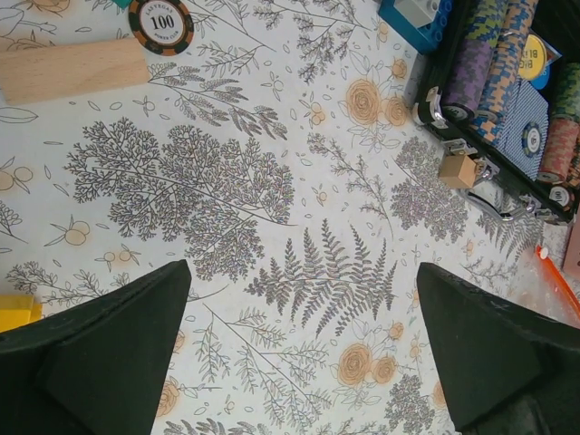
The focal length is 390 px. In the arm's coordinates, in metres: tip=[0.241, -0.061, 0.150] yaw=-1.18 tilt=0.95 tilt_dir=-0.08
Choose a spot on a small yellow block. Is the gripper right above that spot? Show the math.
Small yellow block: pixel (8, 313)
Where the gripper would land: (191, 237)
Offset right in the picture: about -0.101 m
Offset up in the picture: about -0.031 m
Picture right, in the arm's axes = (cos(yaw), sin(yaw)) = (cos(-1.18), sin(-1.18)) = (0.381, -0.925)
Picture up, in the arm's axes = (-sin(yaw), cos(yaw)) = (0.925, 0.381)
Move = offset right * picture right + offset up * picture up = -0.101 * (0.381, -0.925) + (-0.031) * (0.925, 0.381) = (-0.067, 0.082) m
Target = tip + move = (0.241, -0.061) + (-0.067, 0.082) = (0.174, 0.021) m
Length of the move = sqrt((-0.067)^2 + 0.082^2) = 0.106 m
Lined up (within 0.02 m)? 0.106 >= 0.02, so no
